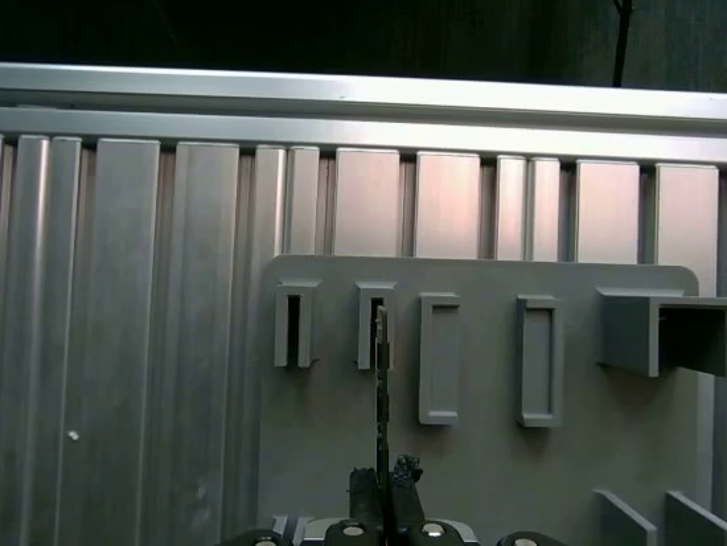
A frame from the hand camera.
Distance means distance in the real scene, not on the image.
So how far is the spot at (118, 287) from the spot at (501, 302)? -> 7.3 inches
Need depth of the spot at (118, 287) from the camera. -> 9.9 inches
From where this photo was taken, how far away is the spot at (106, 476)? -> 9.8 inches
